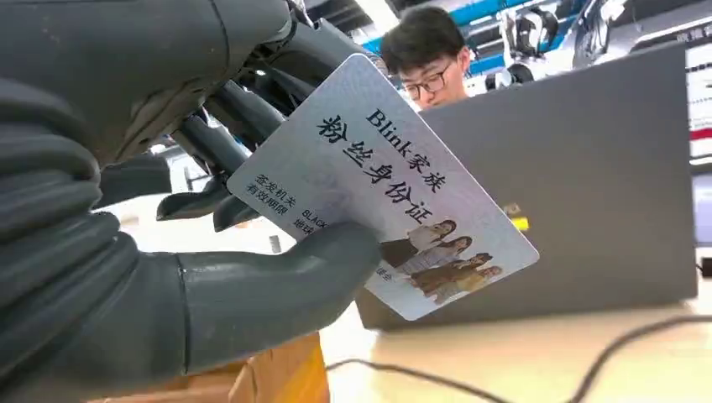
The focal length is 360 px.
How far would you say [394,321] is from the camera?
0.46 m

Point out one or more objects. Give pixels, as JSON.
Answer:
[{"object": "card", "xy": [383, 190]}]

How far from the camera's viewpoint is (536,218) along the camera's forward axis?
0.38m

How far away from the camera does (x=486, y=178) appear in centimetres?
37.6
